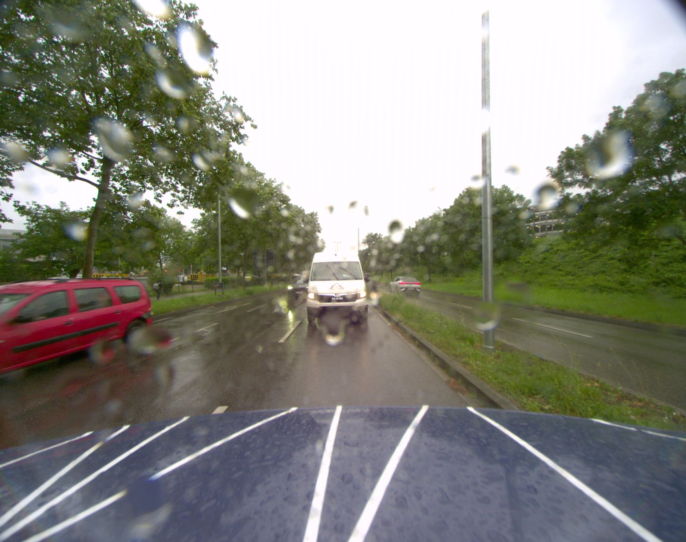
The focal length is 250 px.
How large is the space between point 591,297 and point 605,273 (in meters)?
5.98

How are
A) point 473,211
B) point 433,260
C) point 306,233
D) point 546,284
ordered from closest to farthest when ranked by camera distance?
point 546,284, point 473,211, point 433,260, point 306,233

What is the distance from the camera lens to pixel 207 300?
16282 mm

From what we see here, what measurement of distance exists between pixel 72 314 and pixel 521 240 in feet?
84.1

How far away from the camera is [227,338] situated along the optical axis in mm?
7103

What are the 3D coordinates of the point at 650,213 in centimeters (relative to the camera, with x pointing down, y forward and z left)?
(-190, 873, -1025)

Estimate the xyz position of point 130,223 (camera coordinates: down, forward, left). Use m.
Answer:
(-2.55, 13.69, 11.49)

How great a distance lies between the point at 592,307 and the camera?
36.0 ft

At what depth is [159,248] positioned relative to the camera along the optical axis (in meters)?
14.3

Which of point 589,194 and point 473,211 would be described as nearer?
point 589,194

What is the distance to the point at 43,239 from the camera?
2136 cm

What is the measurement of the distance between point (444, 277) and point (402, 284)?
920 inches

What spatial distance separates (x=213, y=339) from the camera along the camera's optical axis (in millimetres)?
7087

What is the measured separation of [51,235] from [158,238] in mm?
18304

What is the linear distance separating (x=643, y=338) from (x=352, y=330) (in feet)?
31.9

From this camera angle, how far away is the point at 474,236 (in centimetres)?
2382

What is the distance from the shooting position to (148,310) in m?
6.71

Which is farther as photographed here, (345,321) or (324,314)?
(345,321)

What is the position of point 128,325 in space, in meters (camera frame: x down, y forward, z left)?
(1.30, 5.93, 5.08)

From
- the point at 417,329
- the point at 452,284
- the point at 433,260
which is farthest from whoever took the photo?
the point at 433,260

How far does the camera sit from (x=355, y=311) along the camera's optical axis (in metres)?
7.68

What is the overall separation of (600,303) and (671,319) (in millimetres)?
5464

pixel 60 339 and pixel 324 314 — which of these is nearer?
pixel 60 339
